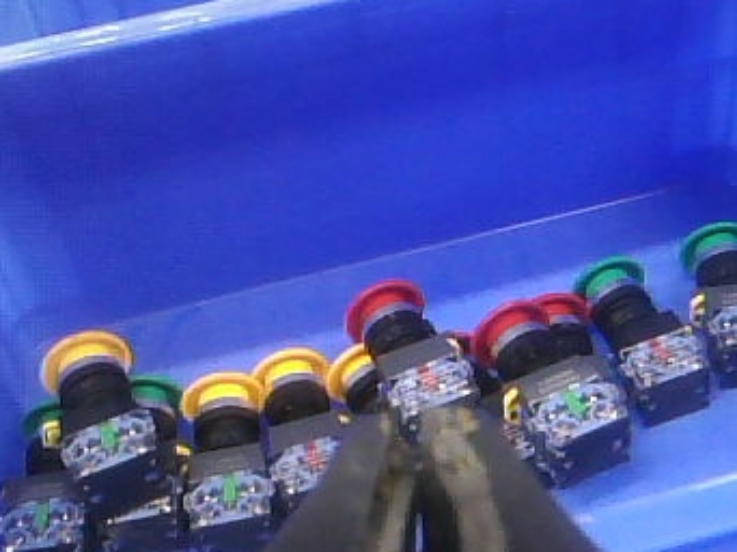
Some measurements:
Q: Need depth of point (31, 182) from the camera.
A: About 0.504 meters from the camera.
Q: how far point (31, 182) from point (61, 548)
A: They're about 0.172 meters apart.
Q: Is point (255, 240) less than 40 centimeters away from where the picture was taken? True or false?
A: False.
